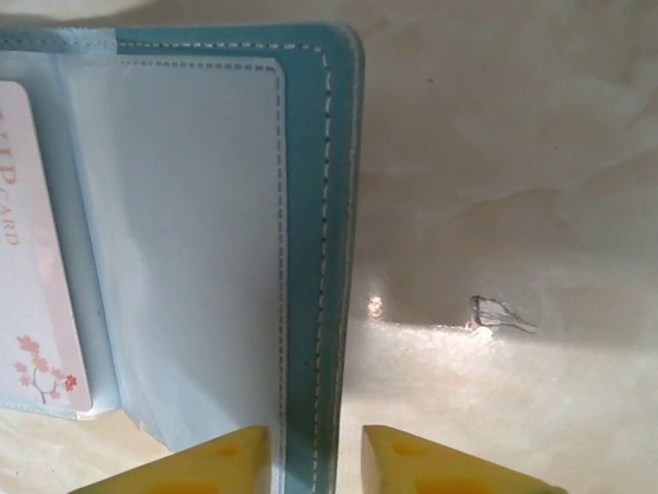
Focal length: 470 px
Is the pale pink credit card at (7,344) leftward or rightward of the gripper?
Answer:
left
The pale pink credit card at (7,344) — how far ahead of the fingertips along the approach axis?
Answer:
0.04 m
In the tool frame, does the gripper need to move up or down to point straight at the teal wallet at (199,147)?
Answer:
up
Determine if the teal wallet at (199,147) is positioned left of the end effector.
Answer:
yes
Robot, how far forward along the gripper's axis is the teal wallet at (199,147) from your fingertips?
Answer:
0.02 m
